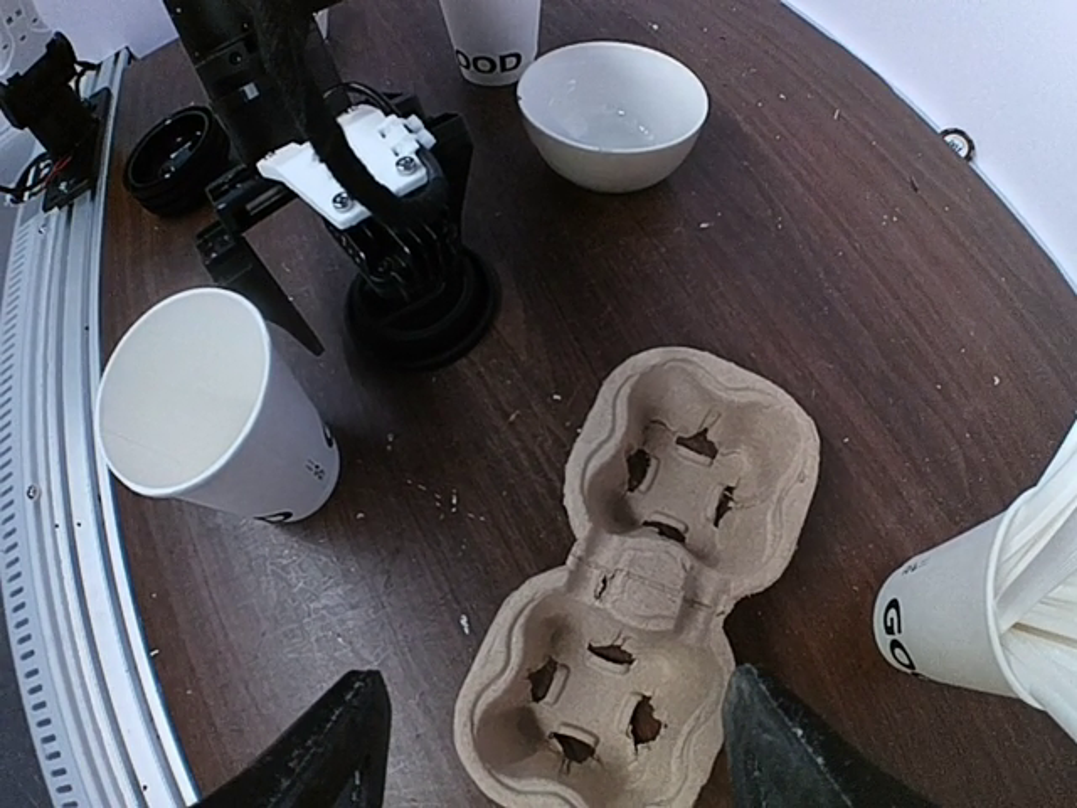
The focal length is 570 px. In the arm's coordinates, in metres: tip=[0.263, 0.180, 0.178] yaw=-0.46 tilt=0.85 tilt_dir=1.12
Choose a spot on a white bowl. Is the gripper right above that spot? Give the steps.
White bowl: pixel (615, 110)
Going straight down, the gripper lands at: (559, 672)
Gap right in the picture ~ 0.045 m
Gap up in the picture ~ 0.342 m
Picture right, in the arm's axes = (cos(yaw), sin(yaw)) = (cos(-0.46), sin(-0.46)) = (0.896, -0.444)
Picture up, in the arm's axes = (-sin(yaw), cos(yaw)) = (0.444, 0.896)
Move = gap right * picture right + gap up * picture up = 0.045 * (0.896, -0.444) + 0.342 * (0.444, 0.896) = (0.192, 0.286) m
New position = tip + move = (0.263, 0.180) + (0.192, 0.286) = (0.455, 0.466) m
Length of the move = sqrt(0.192**2 + 0.286**2) = 0.344 m
Lined up (within 0.02 m)? 0.344 >= 0.02, so no
